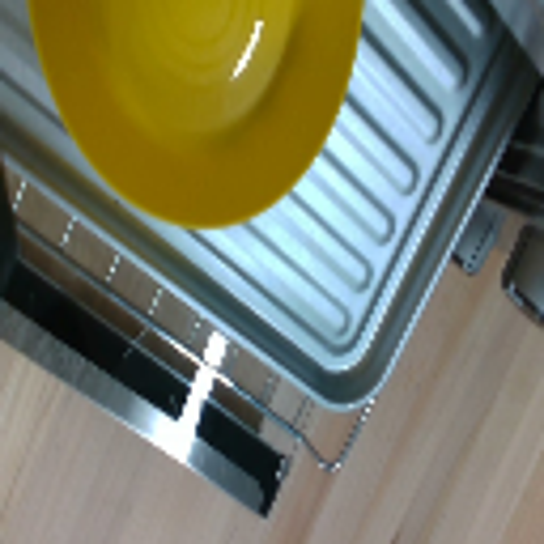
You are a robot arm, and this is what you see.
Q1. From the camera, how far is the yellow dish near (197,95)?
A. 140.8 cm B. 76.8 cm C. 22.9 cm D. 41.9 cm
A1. C

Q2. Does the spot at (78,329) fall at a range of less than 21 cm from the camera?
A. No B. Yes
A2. A

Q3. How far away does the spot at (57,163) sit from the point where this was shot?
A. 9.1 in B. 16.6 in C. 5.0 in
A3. A

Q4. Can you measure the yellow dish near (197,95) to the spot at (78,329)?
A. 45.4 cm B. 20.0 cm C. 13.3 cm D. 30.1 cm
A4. C

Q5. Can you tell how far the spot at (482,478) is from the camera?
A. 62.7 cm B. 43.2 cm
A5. B

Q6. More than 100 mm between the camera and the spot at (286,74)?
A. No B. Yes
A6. B

